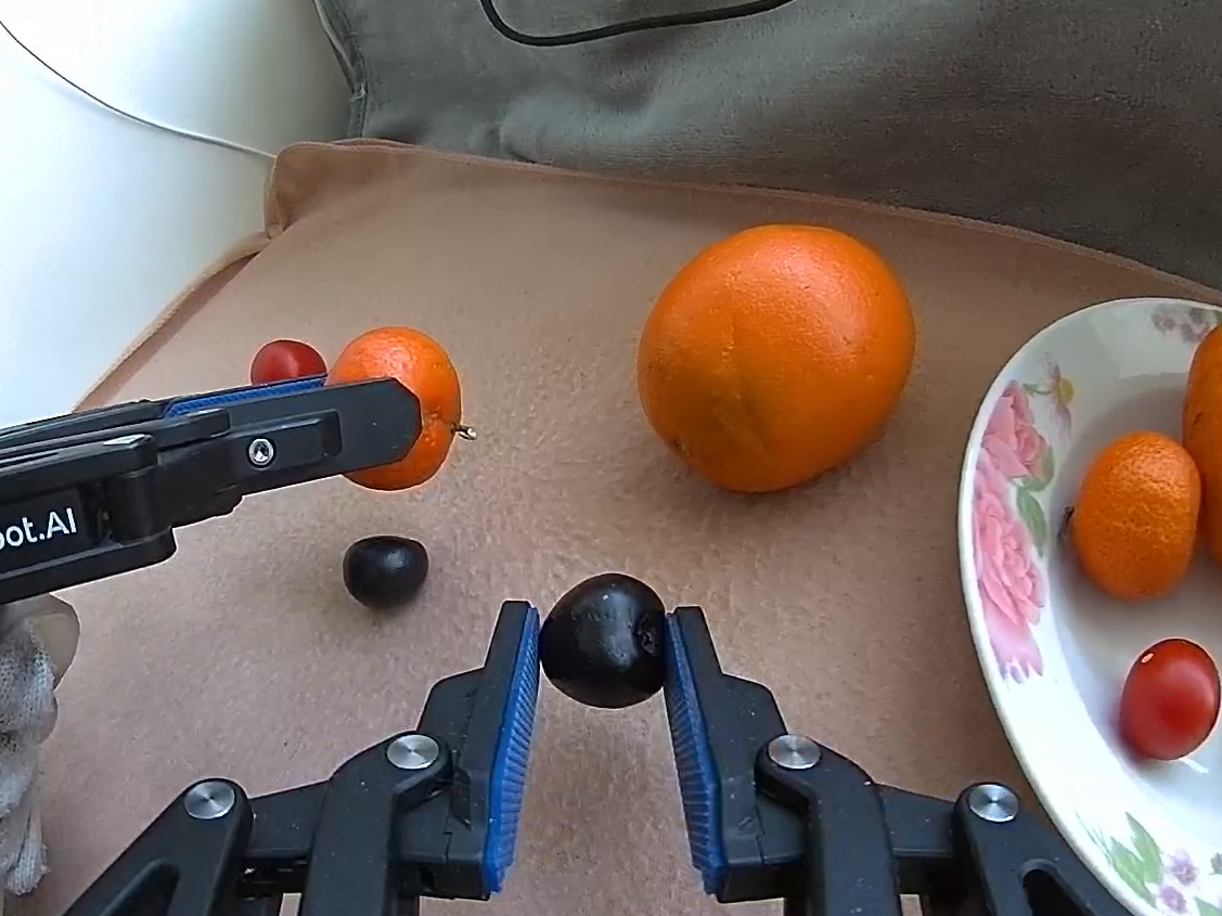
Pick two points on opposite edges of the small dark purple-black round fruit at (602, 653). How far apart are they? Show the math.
Physical size ≈ 2.5 cm
Opposite edges: (602, 575), (602, 708)
Size in the image = 708 - 575 = 133 px
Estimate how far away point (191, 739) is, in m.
0.160
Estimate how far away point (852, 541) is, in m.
0.157
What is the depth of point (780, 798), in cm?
7.3
